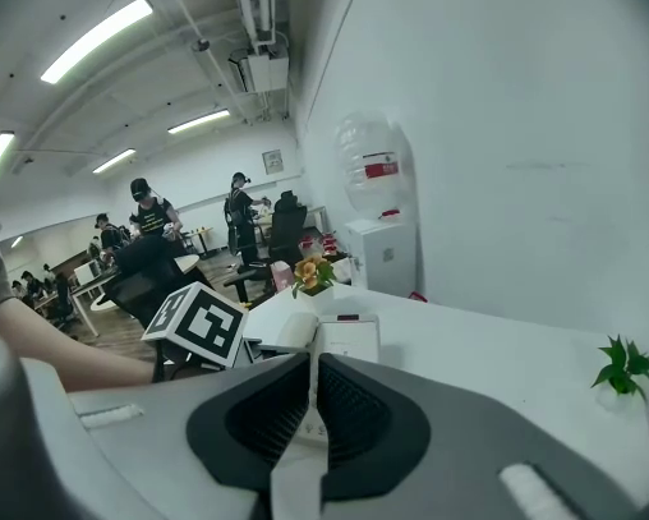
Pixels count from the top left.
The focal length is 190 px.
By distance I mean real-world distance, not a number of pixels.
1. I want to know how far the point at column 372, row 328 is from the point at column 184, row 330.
Looks like 0.27m.
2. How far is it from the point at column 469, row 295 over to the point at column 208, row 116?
Approximately 4.31m.
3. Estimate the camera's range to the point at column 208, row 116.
I'd estimate 2.70m.
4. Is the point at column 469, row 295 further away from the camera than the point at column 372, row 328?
yes
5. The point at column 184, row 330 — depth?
I'd estimate 0.13m.
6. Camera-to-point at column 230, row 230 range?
Estimated at 2.82m.
